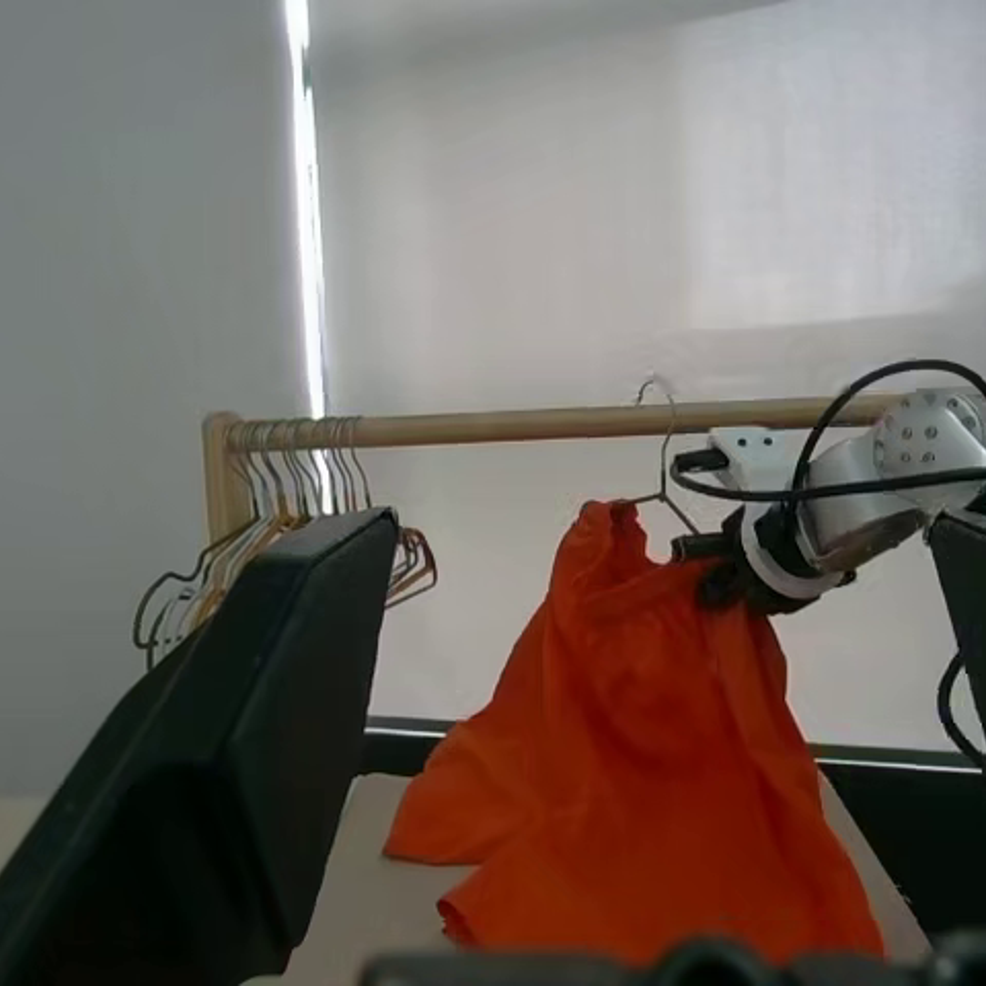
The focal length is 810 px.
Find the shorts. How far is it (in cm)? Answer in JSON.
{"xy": [639, 781], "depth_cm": 52.6}
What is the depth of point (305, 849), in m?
0.073
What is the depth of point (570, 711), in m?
0.548
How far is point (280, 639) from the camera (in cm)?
6.8
